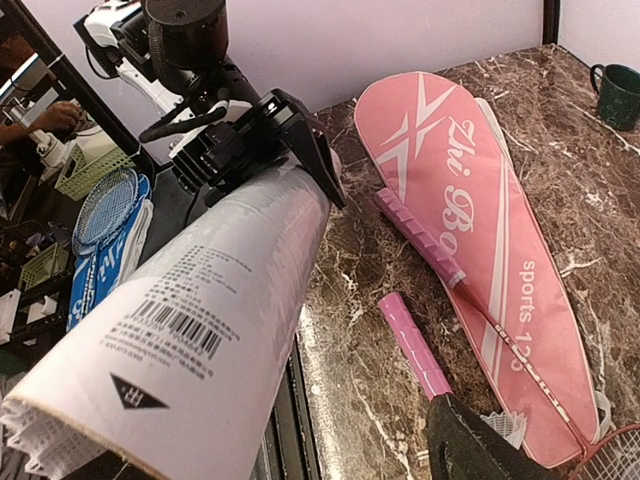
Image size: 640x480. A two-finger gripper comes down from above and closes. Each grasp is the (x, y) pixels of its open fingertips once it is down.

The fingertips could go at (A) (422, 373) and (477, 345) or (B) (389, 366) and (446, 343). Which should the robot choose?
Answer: B

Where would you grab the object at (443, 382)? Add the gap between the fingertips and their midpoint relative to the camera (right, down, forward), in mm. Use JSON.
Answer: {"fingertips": [[395, 356], [431, 336]], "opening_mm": 47, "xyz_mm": [116, 120, 363]}

